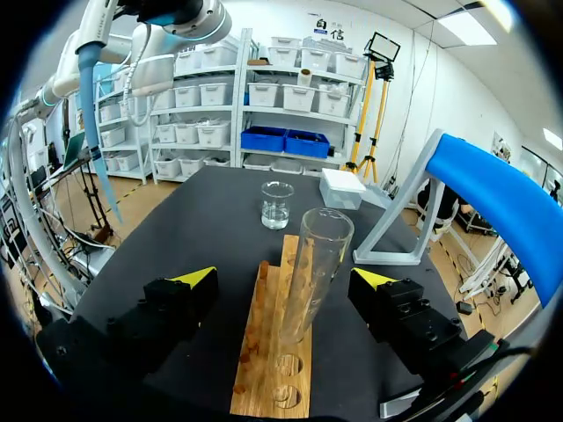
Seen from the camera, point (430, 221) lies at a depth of 263 millimetres.
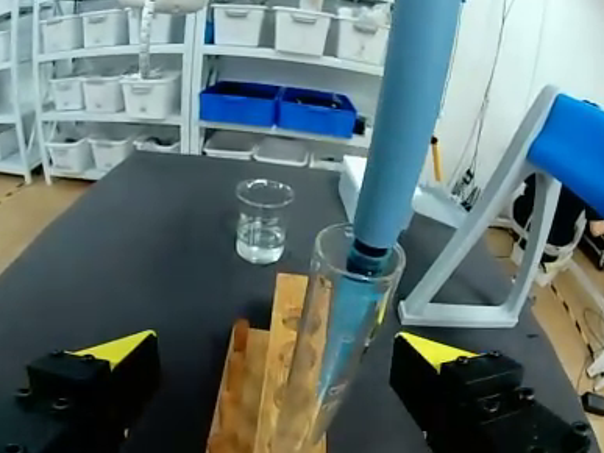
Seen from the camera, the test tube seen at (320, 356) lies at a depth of 80 millimetres.
